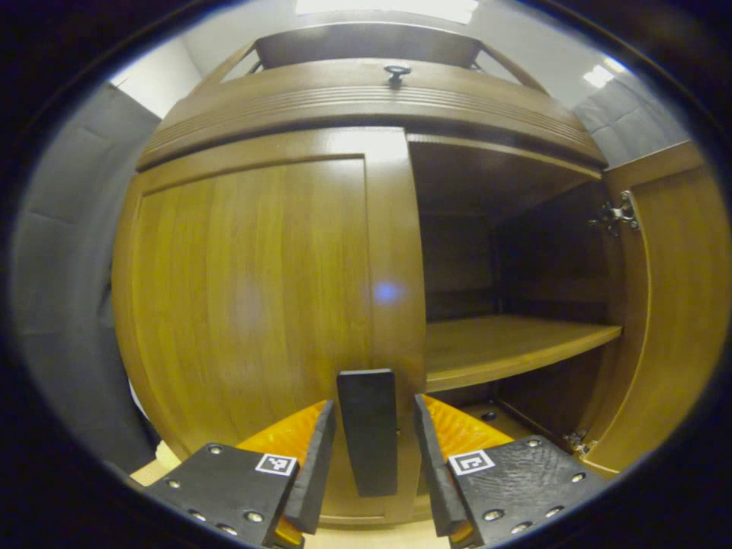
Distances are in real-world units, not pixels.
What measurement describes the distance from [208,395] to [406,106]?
321mm

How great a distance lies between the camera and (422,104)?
0.547 ft

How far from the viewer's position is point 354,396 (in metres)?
0.12

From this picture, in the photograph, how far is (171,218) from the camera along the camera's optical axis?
15.0cm

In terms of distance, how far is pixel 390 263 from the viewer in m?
0.15

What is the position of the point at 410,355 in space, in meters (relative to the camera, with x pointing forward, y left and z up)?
(0.146, -0.028, -0.059)

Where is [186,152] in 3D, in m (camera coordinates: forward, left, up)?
(0.160, 0.175, 0.135)

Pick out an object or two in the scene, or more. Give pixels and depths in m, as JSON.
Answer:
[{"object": "shelf", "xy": [508, 348], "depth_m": 0.227}]

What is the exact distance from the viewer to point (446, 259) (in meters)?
0.53

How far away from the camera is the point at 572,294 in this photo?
297 mm

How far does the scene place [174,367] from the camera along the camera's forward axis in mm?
142

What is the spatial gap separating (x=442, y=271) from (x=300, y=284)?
1.431ft

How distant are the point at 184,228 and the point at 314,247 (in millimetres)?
112

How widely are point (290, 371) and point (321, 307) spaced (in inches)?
2.14

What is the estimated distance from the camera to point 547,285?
365 millimetres
